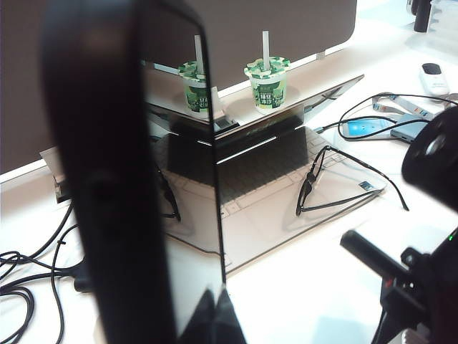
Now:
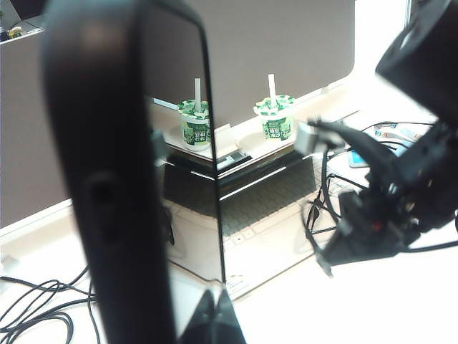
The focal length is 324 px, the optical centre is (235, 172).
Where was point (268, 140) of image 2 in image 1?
[258, 106]
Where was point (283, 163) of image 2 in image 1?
[273, 132]
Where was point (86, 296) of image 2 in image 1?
[50, 270]
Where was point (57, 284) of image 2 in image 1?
[17, 256]
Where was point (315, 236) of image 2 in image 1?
[305, 213]
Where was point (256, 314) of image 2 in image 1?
[238, 296]
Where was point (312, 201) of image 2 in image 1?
[304, 175]
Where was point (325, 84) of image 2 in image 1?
[323, 49]
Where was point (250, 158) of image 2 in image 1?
[238, 125]
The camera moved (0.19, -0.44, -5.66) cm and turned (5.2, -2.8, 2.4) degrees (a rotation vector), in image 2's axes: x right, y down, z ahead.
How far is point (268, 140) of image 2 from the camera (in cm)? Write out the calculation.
Same point in image 1: (258, 106)
Lens distortion: small
Without the rotation = (258, 106) rotated by (-5.2, 2.8, -2.4) degrees = (271, 135)
Disparity in y = 135 − 140 = -5 px, too small to triangulate
Depth by eye ≈ 75.7 cm
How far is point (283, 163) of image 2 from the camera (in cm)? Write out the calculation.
Same point in image 1: (273, 132)
Lens distortion: small
Without the rotation = (273, 132) rotated by (-5.2, 2.8, -2.4) degrees = (288, 160)
Disparity in x = 288 − 283 = 5 px, too small to triangulate
Depth by eye ≈ 66.4 cm
